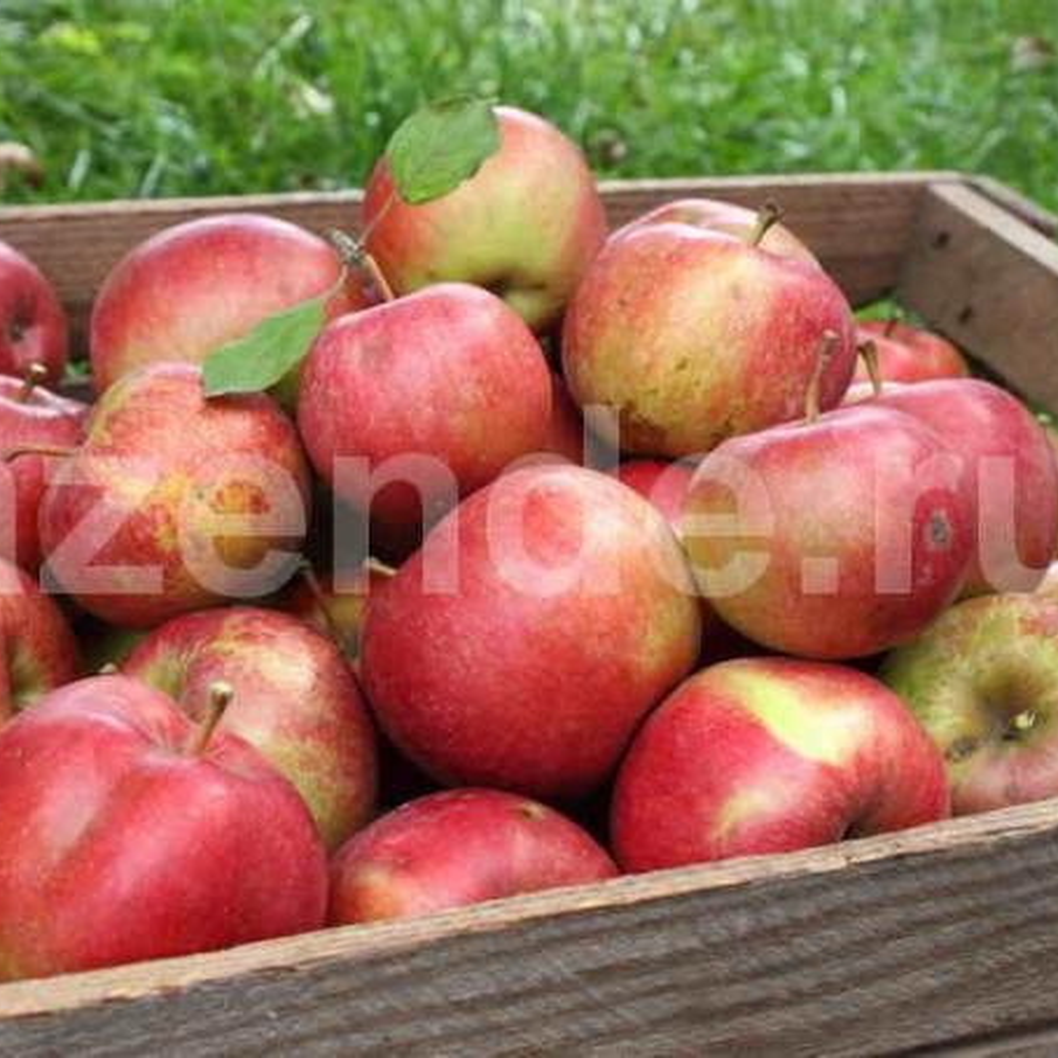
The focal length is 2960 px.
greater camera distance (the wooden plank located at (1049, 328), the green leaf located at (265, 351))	The wooden plank.
